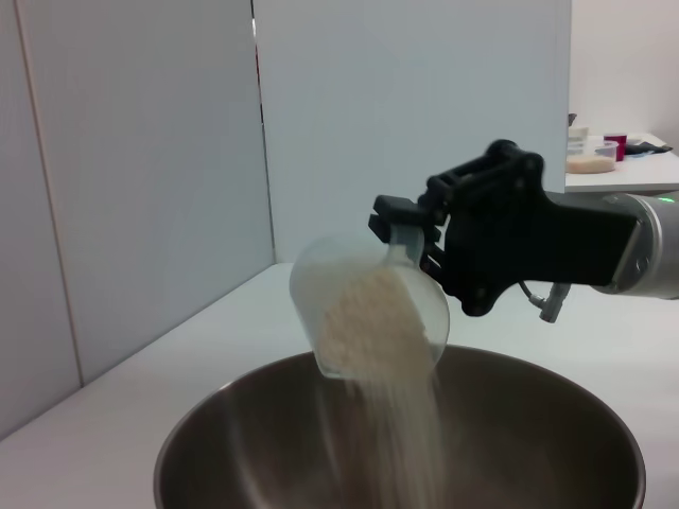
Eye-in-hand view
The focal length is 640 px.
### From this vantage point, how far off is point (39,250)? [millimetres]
533

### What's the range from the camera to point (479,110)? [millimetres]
799

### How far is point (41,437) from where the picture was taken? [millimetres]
502

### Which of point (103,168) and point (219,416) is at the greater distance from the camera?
point (103,168)

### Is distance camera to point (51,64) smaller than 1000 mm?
yes

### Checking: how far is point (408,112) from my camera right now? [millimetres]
825

